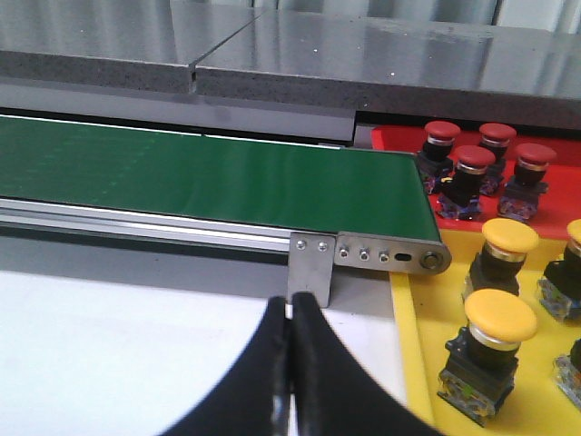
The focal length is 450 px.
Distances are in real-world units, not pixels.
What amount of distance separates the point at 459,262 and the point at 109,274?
307 mm

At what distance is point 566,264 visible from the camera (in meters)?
0.344

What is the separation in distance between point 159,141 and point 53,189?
4.65 inches

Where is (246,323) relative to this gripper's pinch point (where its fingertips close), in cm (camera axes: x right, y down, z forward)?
(-3.4, 5.5, 22.0)

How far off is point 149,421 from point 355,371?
23.3 cm

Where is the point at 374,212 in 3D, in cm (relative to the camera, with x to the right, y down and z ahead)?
(6.7, 0.4, 34.7)

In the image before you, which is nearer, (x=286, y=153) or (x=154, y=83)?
(x=286, y=153)

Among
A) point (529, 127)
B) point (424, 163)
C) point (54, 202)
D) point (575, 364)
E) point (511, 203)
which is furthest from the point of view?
point (529, 127)

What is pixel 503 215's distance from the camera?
0.475 m

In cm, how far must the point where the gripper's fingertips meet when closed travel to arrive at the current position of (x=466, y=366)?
19.2

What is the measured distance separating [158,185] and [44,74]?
38.0 centimetres

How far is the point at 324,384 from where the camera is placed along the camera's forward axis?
0.242 ft

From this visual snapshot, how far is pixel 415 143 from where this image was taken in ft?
2.011

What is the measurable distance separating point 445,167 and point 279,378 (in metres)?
0.467

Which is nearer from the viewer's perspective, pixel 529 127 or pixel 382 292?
pixel 382 292

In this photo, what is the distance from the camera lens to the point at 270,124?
25.10 inches

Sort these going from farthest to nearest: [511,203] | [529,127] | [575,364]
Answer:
[529,127]
[511,203]
[575,364]

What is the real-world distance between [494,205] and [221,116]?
0.373 metres

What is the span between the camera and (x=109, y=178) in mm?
369

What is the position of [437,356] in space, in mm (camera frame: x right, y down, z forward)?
(105, 105, 317)

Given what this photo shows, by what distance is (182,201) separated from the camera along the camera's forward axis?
13.60 inches

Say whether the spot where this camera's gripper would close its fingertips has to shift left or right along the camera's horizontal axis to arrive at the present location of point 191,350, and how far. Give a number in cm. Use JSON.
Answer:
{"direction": "left", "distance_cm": 7.0}

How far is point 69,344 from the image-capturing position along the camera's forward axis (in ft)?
1.025

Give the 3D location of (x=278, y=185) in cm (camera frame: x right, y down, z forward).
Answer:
(-0.8, -1.8, 37.6)

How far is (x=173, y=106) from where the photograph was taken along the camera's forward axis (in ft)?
2.085

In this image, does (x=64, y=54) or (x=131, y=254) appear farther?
(x=64, y=54)

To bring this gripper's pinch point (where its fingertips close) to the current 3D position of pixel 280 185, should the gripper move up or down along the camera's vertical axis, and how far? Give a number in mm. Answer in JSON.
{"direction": "up", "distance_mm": 50}
